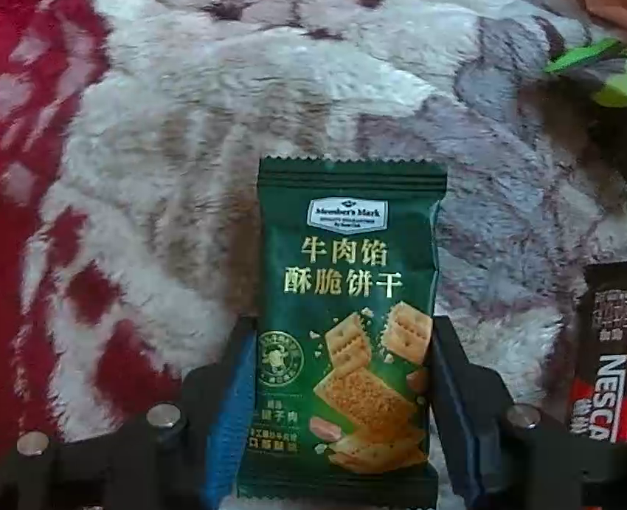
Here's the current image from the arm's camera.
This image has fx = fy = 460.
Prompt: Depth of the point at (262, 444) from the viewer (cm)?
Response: 10.7cm.

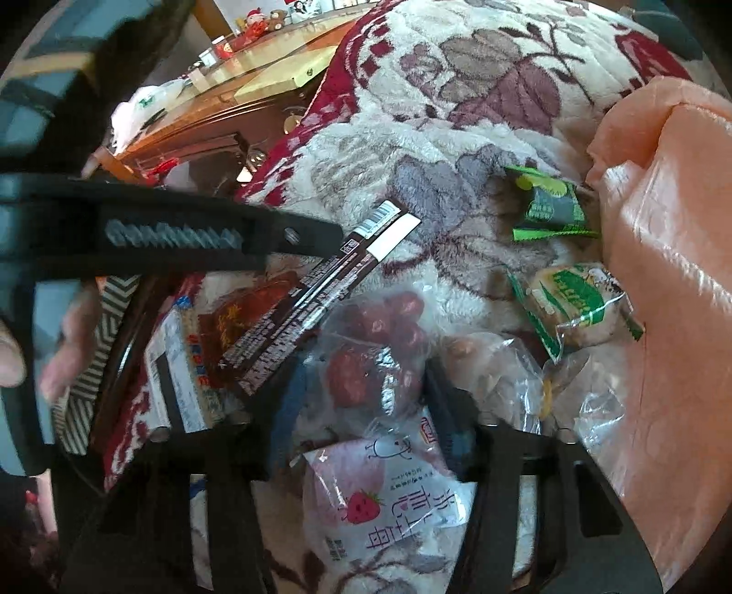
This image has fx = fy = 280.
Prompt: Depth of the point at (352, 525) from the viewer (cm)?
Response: 8.5cm.

